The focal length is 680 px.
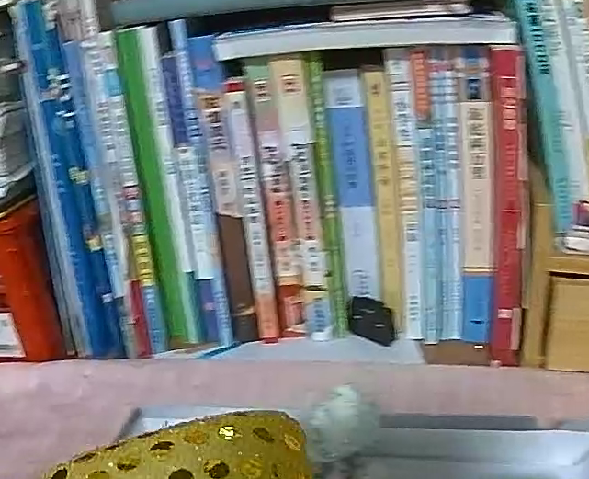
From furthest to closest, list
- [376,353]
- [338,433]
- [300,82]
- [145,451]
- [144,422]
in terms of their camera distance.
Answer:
1. [376,353]
2. [300,82]
3. [144,422]
4. [338,433]
5. [145,451]

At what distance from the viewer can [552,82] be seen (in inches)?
18.11

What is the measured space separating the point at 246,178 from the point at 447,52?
0.568 ft

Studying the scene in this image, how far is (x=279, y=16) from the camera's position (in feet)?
1.553

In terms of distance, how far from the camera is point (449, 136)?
19.01 inches

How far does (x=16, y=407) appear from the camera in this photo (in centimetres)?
48.4

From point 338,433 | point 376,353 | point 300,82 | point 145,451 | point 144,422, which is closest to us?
point 145,451

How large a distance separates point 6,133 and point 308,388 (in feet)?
0.940

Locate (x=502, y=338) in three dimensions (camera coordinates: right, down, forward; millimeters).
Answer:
(158, 69, 498)

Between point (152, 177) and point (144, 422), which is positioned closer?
point (144, 422)

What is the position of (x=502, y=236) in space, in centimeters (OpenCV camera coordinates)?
(14.8, -0.6, 47.6)

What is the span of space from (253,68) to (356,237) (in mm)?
153

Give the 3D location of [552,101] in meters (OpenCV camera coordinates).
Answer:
(0.186, -0.104, 0.464)

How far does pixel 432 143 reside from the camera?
19.00 inches

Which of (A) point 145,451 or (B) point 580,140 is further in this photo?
(B) point 580,140

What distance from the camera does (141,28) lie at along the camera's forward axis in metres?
0.466

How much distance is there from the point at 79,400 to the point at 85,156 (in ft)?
0.601

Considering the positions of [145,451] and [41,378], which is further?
[41,378]

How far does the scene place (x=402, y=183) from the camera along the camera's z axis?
505 millimetres

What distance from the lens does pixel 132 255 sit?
52.2 centimetres

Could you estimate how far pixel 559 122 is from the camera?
0.472 metres

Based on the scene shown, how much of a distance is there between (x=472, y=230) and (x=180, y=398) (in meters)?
0.251

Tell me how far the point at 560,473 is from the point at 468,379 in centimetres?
11.7
